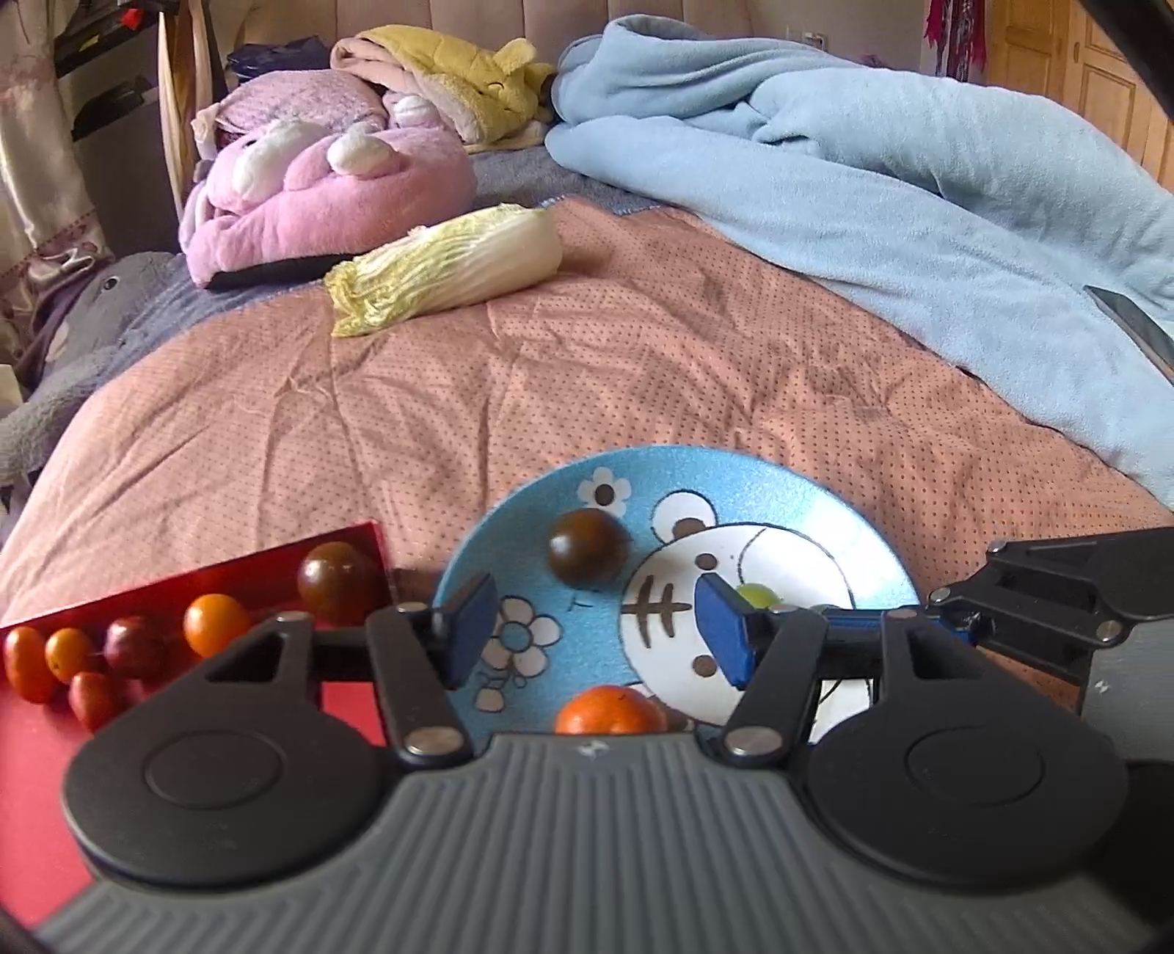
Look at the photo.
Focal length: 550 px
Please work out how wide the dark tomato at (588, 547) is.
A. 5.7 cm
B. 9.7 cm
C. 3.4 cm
C. 3.4 cm

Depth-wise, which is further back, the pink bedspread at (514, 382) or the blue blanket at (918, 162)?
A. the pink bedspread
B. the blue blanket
B. the blue blanket

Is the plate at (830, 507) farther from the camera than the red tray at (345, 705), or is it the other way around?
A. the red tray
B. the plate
B. the plate

